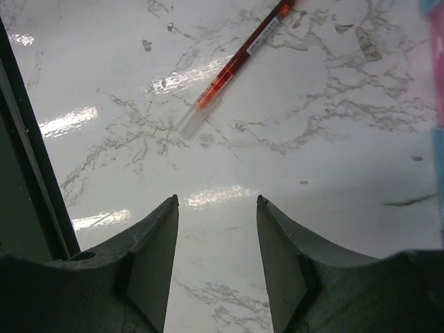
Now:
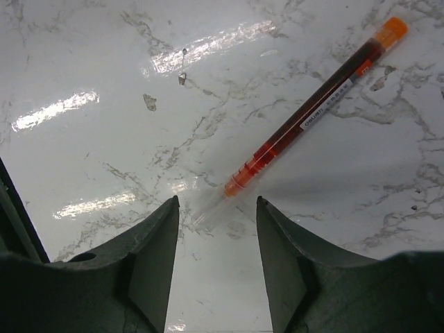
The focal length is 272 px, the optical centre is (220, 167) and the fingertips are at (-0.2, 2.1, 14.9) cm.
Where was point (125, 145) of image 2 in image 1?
[127, 79]
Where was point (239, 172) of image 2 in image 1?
[207, 89]
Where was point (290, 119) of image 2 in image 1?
[240, 48]
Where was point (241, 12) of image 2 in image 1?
out of view
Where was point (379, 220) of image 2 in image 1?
[304, 122]
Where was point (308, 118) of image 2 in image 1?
[251, 45]
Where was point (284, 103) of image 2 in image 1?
[238, 40]
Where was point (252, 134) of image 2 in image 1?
[217, 64]
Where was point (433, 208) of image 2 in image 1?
[339, 109]
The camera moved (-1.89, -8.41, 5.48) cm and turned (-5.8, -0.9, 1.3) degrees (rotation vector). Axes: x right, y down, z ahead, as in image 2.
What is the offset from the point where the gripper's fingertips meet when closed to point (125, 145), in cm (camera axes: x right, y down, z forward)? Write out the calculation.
Match in image 1: (127, 79)
Lens distortion: small
With the camera's turn undone = (127, 79) rotated by (5.8, 0.9, -1.3) degrees = (126, 50)
Shift in y = 50 - 145 = -95 px
Pixels from centre = 50 - 167 = -117 px
Depth = (focal length × move down - pixels from centre × move ahead) / shift = (272 × (-8.41) - (-117) × 5.48) / (-95) = (-2287.52 - (-641.16)) / (-95) = -1646.36 / (-95) = 17.3 cm
Right of the camera = (x - centre x) × depth / focal length = (125 - 220) × 17.3 / 272 = -6.0 cm
Down from the camera = (y - centre y) × depth / focal length = (145 - 167) × 17.3 / 272 = -1.4 cm
Offset = (right, down, depth) - fingertips = (-6.0, -1.4, 17.3) - (-0.2, 2.1, 14.9) = (-5.8, -3.5, 2.4) cm
If I closed now, would that point be between the fingertips? no
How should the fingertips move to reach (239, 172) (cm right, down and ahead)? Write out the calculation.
Match in image 1: (207, 89)
Lens distortion: small
With the camera's turn undone = (207, 89) rotated by (5.8, 0.9, -1.3) degrees = (209, 59)
Shift in y = 59 - 172 = -113 px
Pixels from centre = 59 - 167 = -108 px
Depth = (focal length × move down - pixels from centre × move ahead) / shift = (272 × (-8.41) - (-108) × 5.48) / (-113) = (-2287.52 - (-591.84)) / (-113) = -1695.68 / (-113) = 15.0 cm
Right of the camera = (x - centre x) × depth / focal length = (239 - 220) × 15.0 / 272 = 1.0 cm
Down from the camera = (y - centre y) × depth / focal length = (172 - 167) × 15.0 / 272 = 0.3 cm
Offset = (right, down, depth) - fingertips = (1.0, 0.3, 15.0) - (-0.2, 2.1, 14.9) = (1.2, -1.8, 0.1) cm
If I closed now, would that point be between the fingertips? maybe
